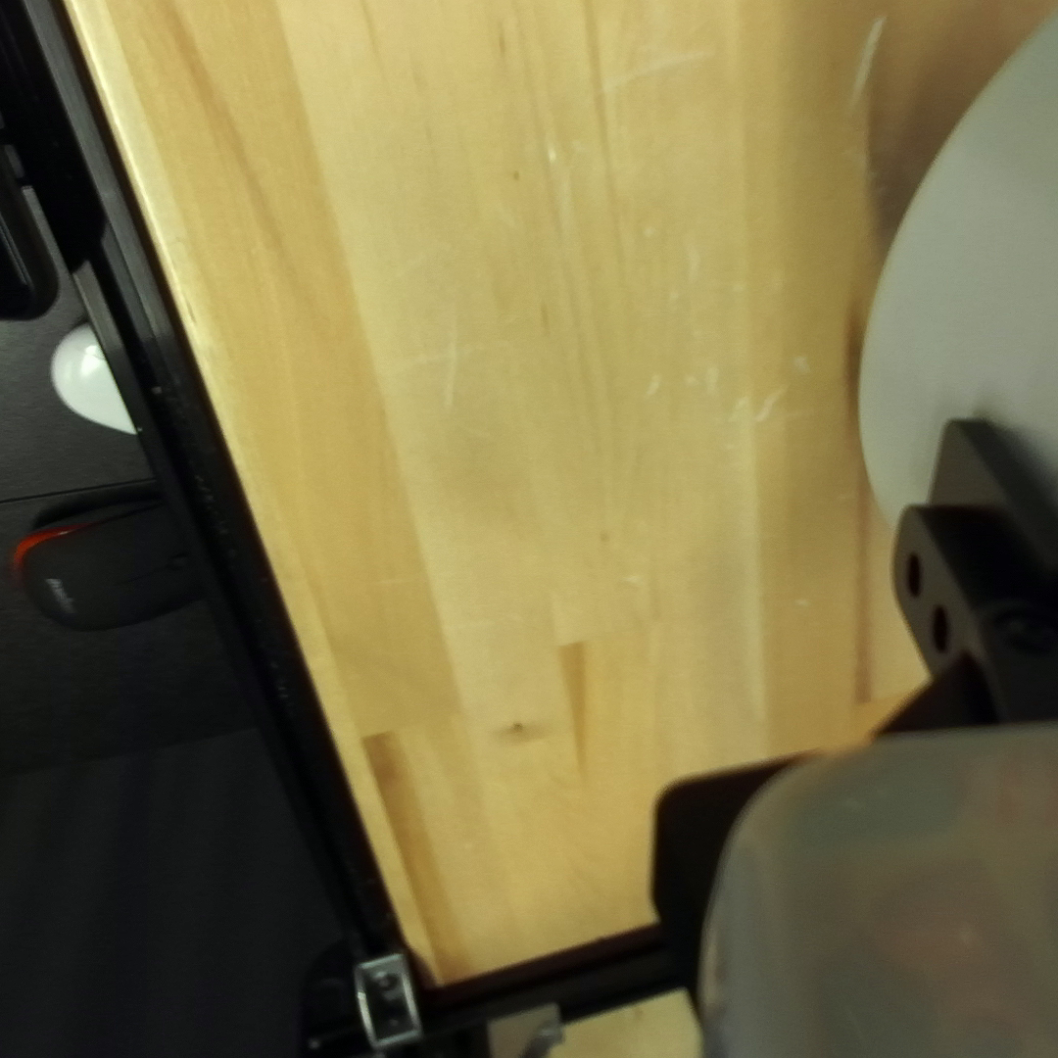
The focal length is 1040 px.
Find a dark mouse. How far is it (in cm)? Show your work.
Pixel: (107, 568)
Endpoints: (83, 494), (121, 626)
Size in pixels = √((121 - 83)² + (626 - 494)²) = 137 px
Physical size ≈ 7.0 cm
Depth = focal length × physical size / size in pixels = 1040 × 7.0 / 137 = 53.1 cm
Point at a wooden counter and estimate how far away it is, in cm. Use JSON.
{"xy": [601, 392], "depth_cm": 29.9}
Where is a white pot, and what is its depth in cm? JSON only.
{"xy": [1012, 274], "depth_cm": 14.9}
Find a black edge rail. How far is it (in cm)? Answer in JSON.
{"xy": [248, 648], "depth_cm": 32.0}
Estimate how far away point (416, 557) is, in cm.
31.5
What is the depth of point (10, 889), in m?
1.004
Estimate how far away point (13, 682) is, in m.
0.565
